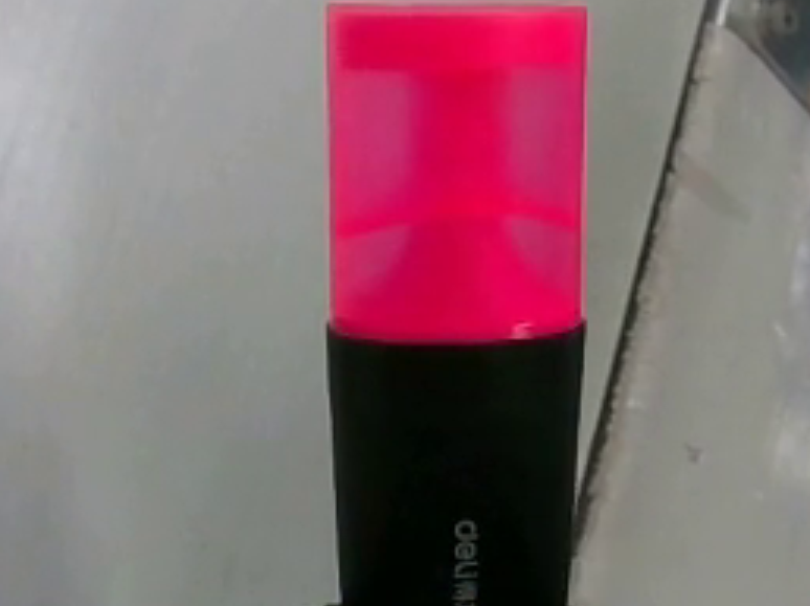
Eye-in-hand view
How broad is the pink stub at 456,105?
2.5 centimetres
